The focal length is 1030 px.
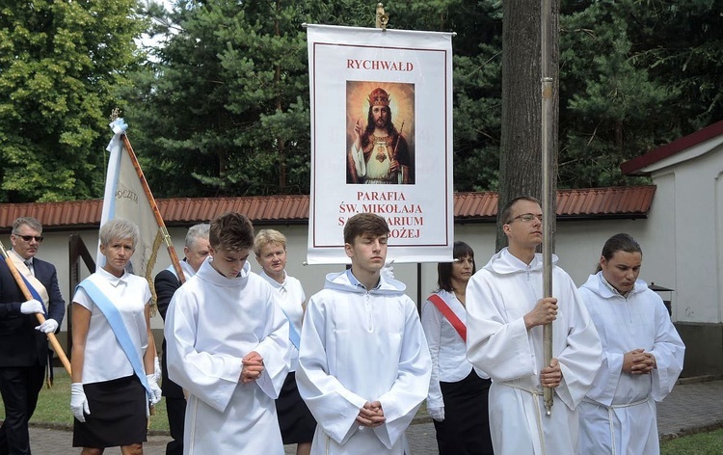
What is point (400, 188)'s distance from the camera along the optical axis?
7.43 metres

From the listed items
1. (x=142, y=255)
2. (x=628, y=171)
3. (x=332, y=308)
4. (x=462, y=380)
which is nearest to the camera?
(x=332, y=308)

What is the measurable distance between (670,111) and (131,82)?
16.3m

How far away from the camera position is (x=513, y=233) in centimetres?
557

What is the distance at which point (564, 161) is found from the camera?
76.4 ft

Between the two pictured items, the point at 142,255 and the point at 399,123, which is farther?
the point at 142,255

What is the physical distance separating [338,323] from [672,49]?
18377 millimetres

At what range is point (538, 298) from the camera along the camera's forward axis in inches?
217

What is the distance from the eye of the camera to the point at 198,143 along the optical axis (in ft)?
83.9

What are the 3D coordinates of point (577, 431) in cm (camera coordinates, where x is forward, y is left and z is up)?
(547, -115, -108)

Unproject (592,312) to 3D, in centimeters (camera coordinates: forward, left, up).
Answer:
(600, -135, -50)

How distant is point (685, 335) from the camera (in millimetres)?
14859

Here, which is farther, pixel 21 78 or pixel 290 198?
pixel 21 78

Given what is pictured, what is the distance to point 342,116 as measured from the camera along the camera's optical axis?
7.32 m

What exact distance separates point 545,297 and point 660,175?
10.7 m

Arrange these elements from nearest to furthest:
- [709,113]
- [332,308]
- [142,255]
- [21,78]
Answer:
[332,308], [142,255], [709,113], [21,78]

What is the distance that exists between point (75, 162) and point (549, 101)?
2937 cm

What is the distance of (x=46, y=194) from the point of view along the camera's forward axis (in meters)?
31.2

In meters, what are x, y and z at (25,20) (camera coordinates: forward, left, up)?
(31.91, 10.42, 6.41)

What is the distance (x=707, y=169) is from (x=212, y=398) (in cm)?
1133

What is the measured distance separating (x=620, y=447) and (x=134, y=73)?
74.4 feet

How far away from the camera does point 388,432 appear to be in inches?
197

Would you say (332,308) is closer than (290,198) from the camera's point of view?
Yes
